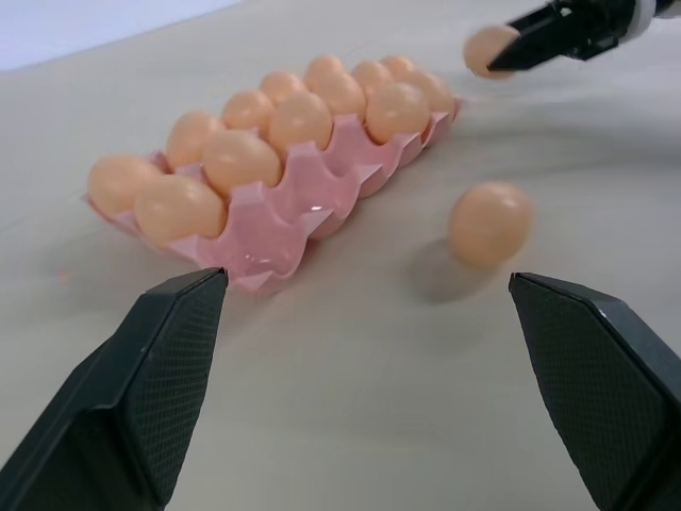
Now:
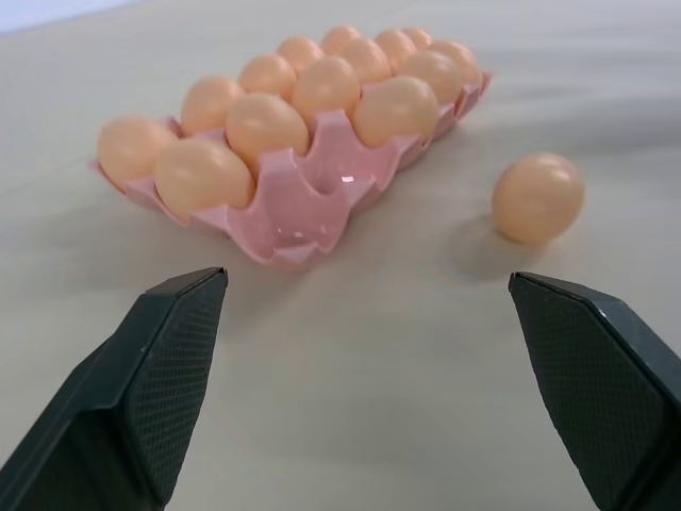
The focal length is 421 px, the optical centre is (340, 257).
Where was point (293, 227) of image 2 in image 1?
[260, 253]
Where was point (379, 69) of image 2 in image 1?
[352, 100]
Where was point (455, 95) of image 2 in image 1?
[423, 124]
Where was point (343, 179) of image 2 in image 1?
[312, 208]
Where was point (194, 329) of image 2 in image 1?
on the gripper
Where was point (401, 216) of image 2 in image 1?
[368, 240]
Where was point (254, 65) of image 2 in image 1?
[235, 101]
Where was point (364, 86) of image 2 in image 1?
[336, 117]
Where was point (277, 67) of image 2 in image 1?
[256, 102]
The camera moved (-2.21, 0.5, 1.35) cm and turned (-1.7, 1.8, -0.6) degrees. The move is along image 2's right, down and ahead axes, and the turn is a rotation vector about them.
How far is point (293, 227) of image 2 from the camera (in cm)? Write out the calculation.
In image 1: (260, 253)
Lens distortion: small
With the camera's turn undone = (260, 253) rotated by (1.7, -1.8, 0.6) degrees = (246, 240)
Shift in x = 246 - 293 = -47 px
Pixels from centre = 246 - 340 = -94 px
Depth = (focal length × move right - pixels from centre × move ahead) / shift = (421 × (-2.21) - (-94) × 1.35) / (-47) = (-930.41 - (-126.9)) / (-47) = -803.51 / (-47) = 17.1 cm
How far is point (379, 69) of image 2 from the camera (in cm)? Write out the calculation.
In image 1: (352, 100)
Lens distortion: small
With the camera's turn undone = (352, 100) rotated by (1.7, -1.8, 0.6) degrees = (341, 86)
Shift in x = 341 - 379 = -38 px
Pixels from centre = 341 - 340 = 1 px
Depth = (focal length × move right - pixels from centre × move ahead) / shift = (421 × (-2.21) - 1 × 1.35) / (-38) = (-930.41 - 1.35) / (-38) = -931.76 / (-38) = 24.5 cm
